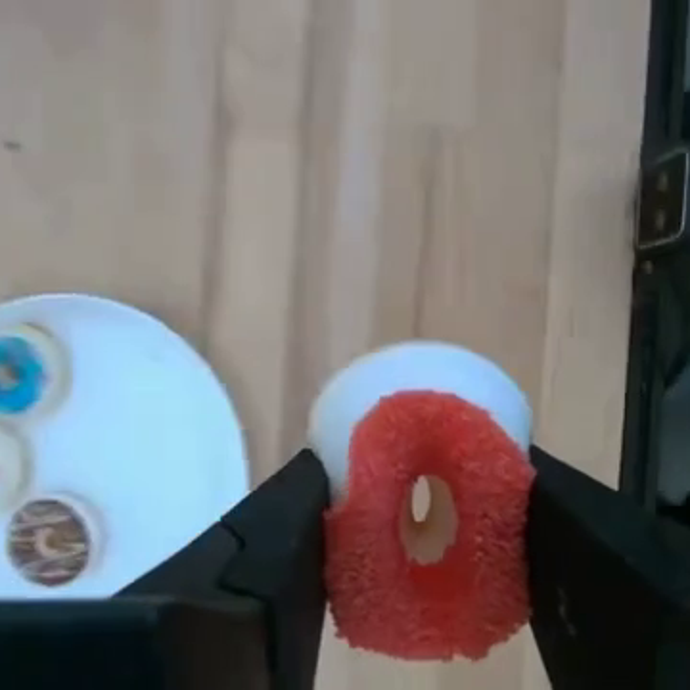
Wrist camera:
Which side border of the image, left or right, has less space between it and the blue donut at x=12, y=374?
left
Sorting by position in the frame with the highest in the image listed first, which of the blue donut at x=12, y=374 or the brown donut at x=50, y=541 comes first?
the blue donut
